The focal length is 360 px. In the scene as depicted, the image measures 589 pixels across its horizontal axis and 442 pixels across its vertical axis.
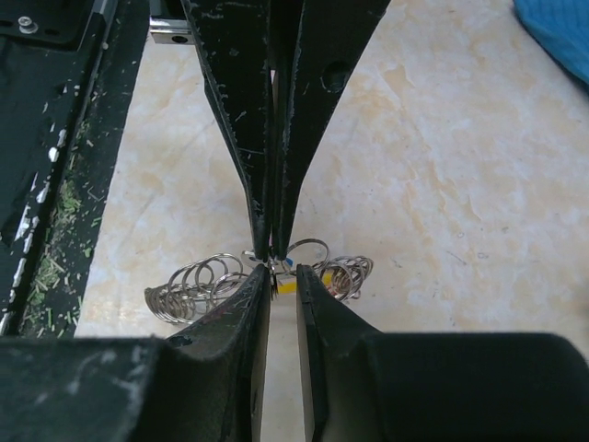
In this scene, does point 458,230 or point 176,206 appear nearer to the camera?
point 176,206

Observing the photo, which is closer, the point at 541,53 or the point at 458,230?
the point at 458,230

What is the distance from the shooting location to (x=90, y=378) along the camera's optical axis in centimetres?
2.9

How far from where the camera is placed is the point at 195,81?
12.52 inches

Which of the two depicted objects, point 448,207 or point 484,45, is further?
point 484,45

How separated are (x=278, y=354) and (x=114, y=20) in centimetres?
34.3

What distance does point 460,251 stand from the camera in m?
0.307

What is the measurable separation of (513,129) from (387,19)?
6.93 inches

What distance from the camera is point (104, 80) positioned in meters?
0.322

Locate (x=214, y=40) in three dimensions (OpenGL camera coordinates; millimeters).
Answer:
(-19, 43, -83)

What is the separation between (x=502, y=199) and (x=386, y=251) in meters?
0.134

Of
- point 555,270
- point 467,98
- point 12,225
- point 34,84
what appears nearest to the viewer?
point 12,225

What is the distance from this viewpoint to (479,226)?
1.049 ft

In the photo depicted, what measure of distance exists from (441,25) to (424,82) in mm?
90

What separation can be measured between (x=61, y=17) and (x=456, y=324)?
0.415m

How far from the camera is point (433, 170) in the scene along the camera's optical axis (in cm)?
33.1

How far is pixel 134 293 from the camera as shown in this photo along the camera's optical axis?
0.251 m

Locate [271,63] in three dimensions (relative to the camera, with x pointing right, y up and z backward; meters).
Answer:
(-0.006, 0.044, -0.098)

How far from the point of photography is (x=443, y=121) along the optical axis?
1.157 ft

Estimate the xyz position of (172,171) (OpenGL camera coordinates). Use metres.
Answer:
(-0.097, 0.042, -0.286)

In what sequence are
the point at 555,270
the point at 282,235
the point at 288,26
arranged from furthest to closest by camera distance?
the point at 555,270, the point at 282,235, the point at 288,26

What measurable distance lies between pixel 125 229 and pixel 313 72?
0.718 feet

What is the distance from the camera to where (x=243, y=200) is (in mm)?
288
